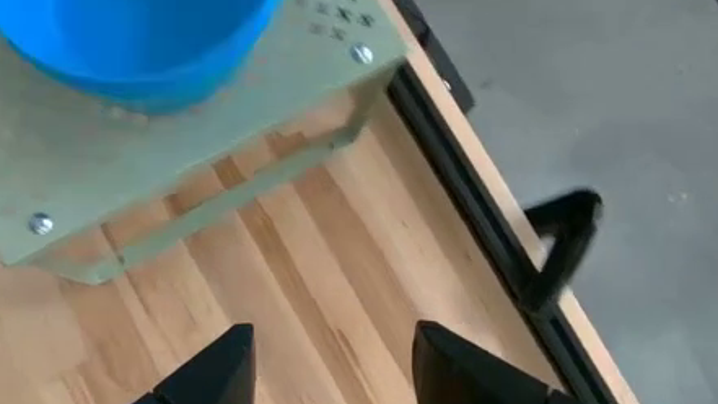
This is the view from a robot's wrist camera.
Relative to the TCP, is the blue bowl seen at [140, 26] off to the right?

No

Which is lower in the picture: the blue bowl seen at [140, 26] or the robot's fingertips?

The robot's fingertips

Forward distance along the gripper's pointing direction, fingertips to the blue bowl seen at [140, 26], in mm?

159 mm

